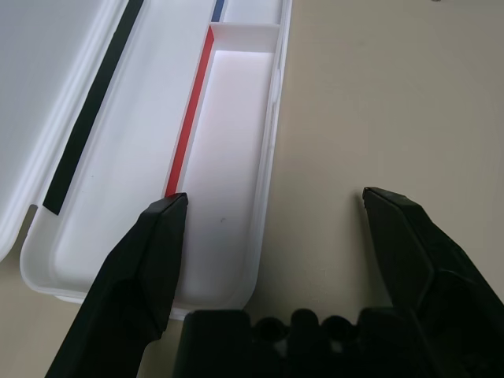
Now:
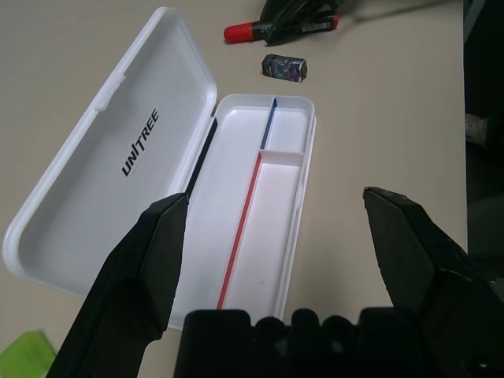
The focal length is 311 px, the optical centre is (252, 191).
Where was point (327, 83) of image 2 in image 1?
out of view
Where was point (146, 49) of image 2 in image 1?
out of view
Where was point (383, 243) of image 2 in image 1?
on the gripper
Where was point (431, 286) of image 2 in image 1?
on the gripper
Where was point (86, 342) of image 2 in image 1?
on the gripper
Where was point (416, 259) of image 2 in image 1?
on the gripper
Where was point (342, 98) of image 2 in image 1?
out of view
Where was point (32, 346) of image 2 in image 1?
out of view
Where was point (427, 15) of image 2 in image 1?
out of view
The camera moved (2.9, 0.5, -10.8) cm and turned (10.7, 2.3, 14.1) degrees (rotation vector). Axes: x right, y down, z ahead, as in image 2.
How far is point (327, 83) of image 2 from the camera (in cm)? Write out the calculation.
Same point in image 1: out of view, so can't triangulate
Depth by eye ≈ 29.3 cm
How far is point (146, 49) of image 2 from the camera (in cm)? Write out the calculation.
Same point in image 1: out of view, so can't triangulate
Depth by eye ≈ 19.2 cm
